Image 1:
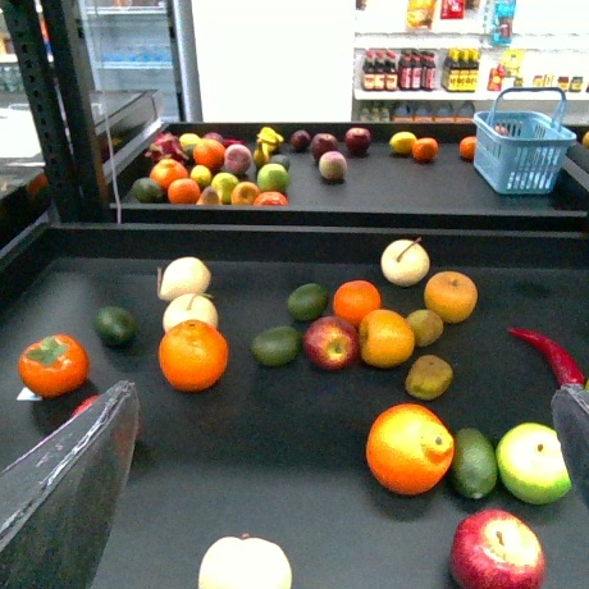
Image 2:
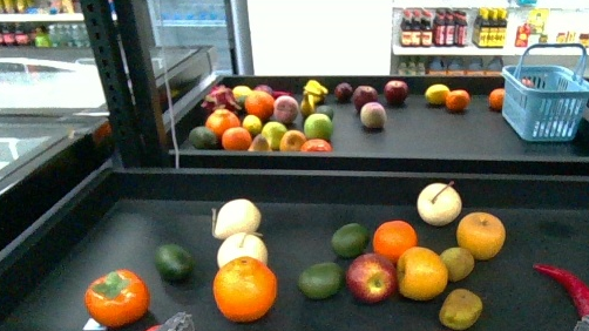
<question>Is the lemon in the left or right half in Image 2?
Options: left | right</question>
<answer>right</answer>
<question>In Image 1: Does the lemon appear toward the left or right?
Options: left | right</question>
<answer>right</answer>
